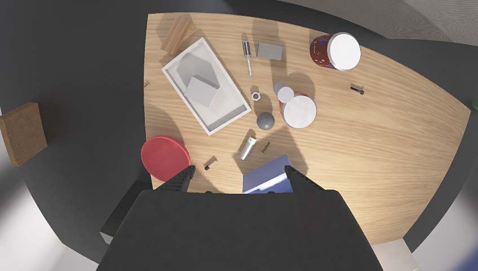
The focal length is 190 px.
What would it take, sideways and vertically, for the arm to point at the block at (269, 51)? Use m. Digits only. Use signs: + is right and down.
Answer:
0.061, -0.105
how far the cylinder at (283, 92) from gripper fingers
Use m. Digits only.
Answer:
0.248
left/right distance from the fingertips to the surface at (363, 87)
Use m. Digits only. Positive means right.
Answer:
0.320
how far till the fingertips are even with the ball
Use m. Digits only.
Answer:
0.257
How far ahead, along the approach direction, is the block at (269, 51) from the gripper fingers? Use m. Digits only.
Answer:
0.260
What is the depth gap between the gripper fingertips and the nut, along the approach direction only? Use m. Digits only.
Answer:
0.290
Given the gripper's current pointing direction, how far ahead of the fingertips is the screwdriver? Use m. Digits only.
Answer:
0.284
